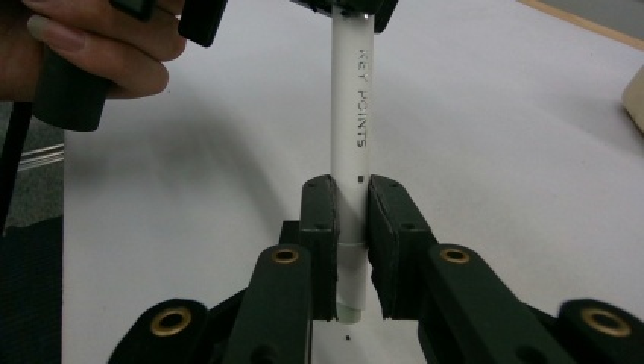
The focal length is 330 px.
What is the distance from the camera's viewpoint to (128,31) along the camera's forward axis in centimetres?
14.2

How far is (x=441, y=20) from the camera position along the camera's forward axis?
37.0cm

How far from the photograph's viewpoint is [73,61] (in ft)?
0.458

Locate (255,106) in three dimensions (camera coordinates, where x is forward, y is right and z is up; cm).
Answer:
(24.4, -4.8, 5.5)

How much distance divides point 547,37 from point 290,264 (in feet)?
1.352

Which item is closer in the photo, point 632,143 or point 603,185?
point 603,185

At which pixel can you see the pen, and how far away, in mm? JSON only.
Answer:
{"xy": [351, 114], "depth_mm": 85}

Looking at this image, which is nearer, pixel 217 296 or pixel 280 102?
pixel 217 296

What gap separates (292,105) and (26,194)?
1309 millimetres

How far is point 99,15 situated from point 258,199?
0.108m

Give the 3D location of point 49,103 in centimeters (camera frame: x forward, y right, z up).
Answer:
(14.7, -12.2, 3.5)

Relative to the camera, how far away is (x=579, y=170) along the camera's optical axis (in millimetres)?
207

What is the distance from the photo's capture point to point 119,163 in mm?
200

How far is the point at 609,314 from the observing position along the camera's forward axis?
53mm

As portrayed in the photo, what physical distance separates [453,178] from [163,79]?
17.1 centimetres

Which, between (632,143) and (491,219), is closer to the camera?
(491,219)

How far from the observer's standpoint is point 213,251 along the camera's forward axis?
0.525ft

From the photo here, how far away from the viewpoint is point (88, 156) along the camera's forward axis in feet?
0.663
